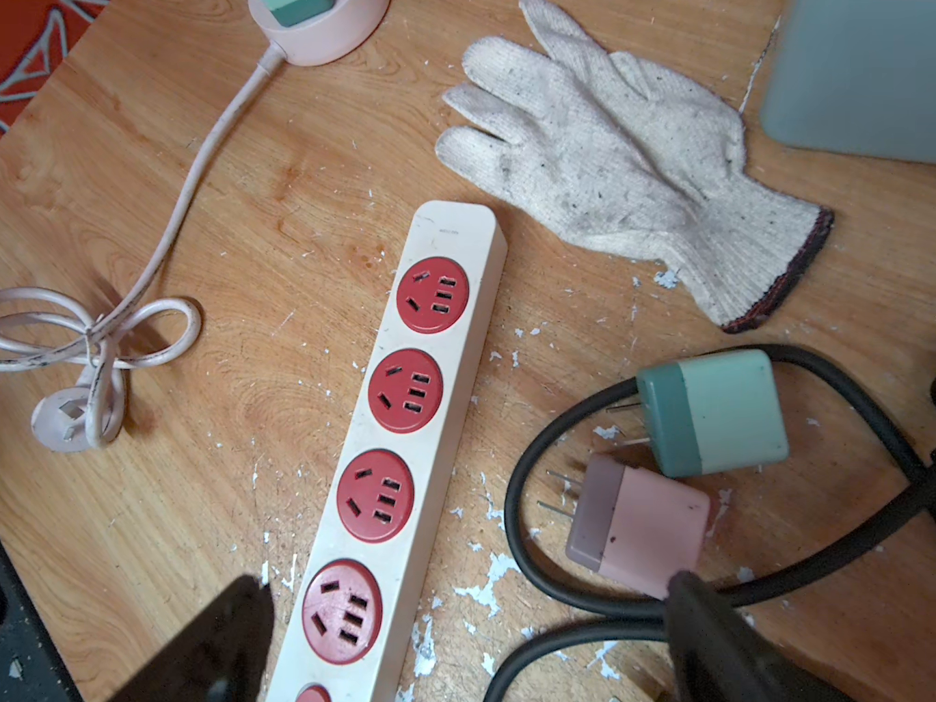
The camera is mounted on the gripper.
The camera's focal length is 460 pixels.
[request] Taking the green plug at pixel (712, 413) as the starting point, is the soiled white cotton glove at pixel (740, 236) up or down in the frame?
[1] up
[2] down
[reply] 1
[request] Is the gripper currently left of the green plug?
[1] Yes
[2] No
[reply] 1
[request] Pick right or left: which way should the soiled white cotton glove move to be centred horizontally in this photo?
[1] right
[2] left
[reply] 2
